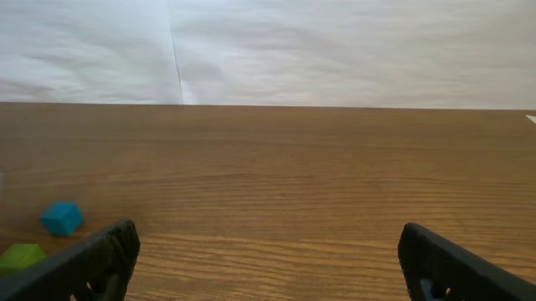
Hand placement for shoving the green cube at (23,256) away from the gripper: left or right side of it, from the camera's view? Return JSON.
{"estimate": "right"}
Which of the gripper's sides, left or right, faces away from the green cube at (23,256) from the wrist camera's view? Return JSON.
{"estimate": "right"}
